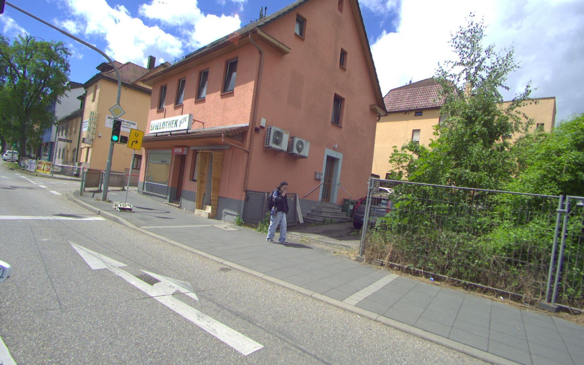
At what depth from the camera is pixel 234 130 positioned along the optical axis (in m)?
10.2

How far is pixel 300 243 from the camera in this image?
8.51m

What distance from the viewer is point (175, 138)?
41.2ft

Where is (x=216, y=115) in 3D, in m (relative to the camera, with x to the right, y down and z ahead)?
(-3.12, -2.97, 12.25)

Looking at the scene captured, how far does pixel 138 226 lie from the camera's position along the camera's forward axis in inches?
316

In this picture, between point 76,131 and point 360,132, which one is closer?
point 360,132

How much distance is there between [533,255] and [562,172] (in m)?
1.74

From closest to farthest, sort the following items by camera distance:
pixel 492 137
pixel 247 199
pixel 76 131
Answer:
1. pixel 492 137
2. pixel 247 199
3. pixel 76 131

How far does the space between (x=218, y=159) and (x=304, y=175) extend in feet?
12.0

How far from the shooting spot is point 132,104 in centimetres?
2712

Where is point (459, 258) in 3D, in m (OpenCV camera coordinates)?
(3.36, 1.33, 6.07)

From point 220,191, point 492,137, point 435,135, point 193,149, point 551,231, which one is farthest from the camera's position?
point 193,149

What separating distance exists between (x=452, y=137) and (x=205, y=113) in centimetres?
953

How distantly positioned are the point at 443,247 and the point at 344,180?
885 centimetres

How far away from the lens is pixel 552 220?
224 inches

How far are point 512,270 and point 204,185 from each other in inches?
407

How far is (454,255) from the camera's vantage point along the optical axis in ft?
20.2

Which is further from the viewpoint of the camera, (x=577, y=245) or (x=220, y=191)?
(x=220, y=191)

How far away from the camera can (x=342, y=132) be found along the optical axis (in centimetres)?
1463

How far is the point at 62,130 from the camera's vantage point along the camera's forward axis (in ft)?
118

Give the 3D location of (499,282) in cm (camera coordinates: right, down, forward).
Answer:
(396, 170, 575)

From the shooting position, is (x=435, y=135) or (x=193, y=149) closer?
(x=435, y=135)

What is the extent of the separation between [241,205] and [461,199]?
22.5 ft
